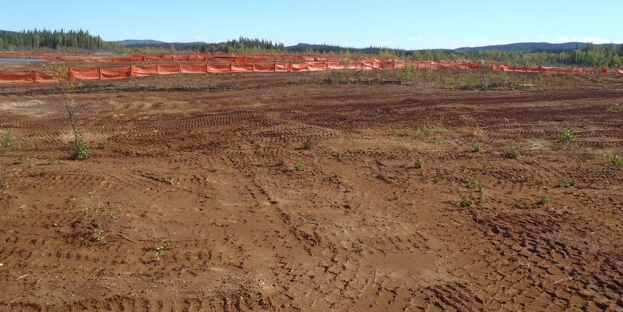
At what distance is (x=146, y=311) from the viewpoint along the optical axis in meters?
4.66

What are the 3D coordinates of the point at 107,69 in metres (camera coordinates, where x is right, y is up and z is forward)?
(-13.95, 5.95, 31.00)

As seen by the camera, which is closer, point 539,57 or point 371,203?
point 371,203

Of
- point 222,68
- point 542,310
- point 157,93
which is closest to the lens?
point 542,310

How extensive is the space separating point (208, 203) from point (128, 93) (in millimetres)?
16562

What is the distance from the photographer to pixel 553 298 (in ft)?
16.5

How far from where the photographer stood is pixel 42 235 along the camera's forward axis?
6.25 metres

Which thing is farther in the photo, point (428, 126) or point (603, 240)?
point (428, 126)

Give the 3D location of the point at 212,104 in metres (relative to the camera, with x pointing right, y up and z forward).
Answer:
(-4.11, 2.16, 18.88)

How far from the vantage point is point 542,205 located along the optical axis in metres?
7.92

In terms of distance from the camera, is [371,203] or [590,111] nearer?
[371,203]

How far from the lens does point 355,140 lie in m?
12.6

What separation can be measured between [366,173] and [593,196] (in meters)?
4.28

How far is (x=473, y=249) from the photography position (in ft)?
20.7

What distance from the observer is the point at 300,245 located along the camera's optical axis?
6.33 metres

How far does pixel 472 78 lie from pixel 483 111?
16.4 m

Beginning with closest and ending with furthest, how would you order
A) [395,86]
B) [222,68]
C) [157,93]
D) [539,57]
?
[157,93], [395,86], [222,68], [539,57]

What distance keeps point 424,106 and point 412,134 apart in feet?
17.9

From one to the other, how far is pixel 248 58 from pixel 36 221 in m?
54.3

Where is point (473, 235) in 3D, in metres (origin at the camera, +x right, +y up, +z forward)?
(2.42, -1.19, 6.75)

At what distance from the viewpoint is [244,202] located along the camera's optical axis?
7934mm

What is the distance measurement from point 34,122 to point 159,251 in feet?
39.2

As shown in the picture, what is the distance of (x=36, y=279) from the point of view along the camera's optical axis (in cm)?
521
